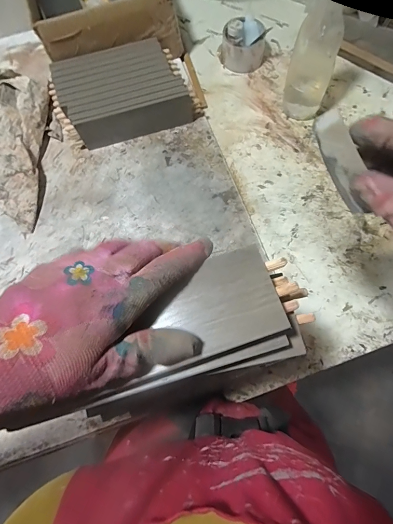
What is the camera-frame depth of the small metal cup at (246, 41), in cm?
59.8
